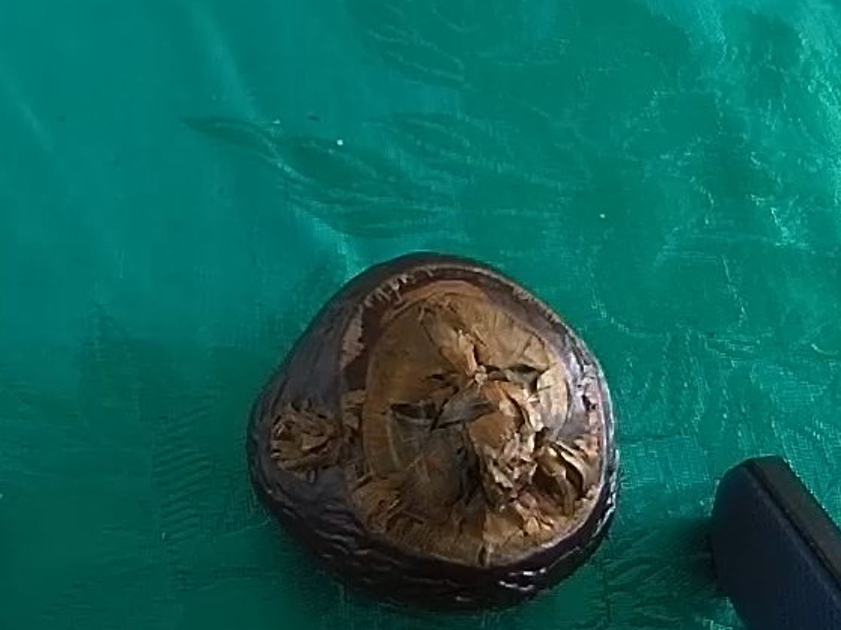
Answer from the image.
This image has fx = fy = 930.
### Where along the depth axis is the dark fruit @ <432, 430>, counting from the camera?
0.094 m.

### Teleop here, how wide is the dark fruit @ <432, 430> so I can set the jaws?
Around 0.040 m across.

